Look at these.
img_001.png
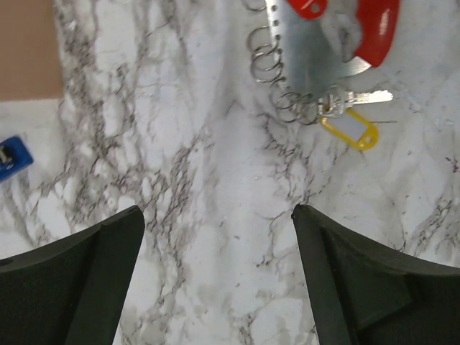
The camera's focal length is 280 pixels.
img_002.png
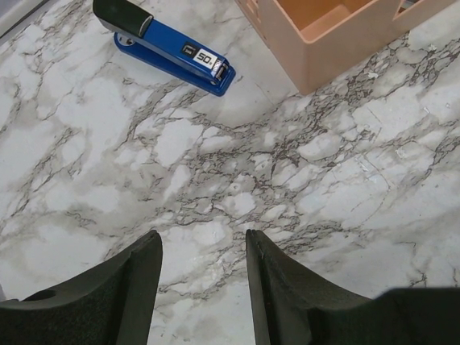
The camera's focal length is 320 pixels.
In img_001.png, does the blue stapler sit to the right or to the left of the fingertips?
left
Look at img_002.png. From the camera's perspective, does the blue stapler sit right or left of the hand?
left
